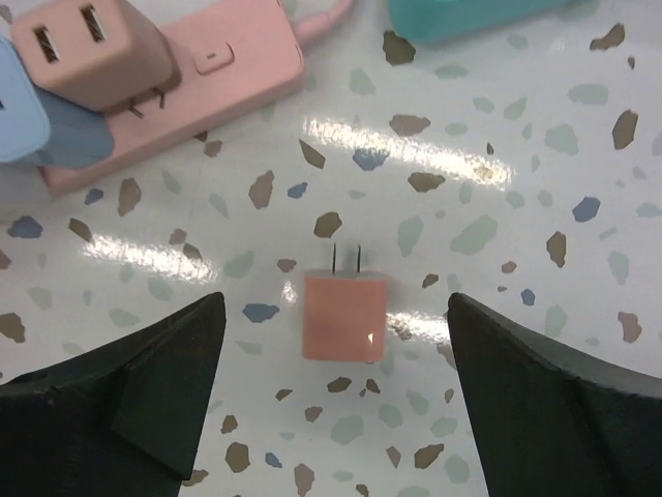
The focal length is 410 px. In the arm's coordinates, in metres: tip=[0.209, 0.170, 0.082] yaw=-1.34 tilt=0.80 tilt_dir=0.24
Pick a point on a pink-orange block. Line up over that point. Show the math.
Pink-orange block: pixel (343, 314)
Where the gripper would land: (337, 283)
Error right in the picture ≈ 0.003 m
Error up in the picture ≈ -0.015 m
Picture right, in the arm's axes = (cos(yaw), sin(yaw)) = (cos(-1.34), sin(-1.34)) = (0.229, -0.973)
Picture up, in the arm's axes = (-sin(yaw), cos(yaw)) = (0.973, 0.229)
Move = error right × picture right + error up × picture up = 0.003 × (0.229, -0.973) + (-0.015) × (0.973, 0.229) = (-0.014, -0.006) m
Target = tip + move = (0.209, 0.170) + (-0.014, -0.006) = (0.195, 0.164) m
Distance to move = √((-0.014)² + (-0.006)²) = 0.015 m
Already lined up (within 0.02 m)? 0.015 < 0.02, so yes
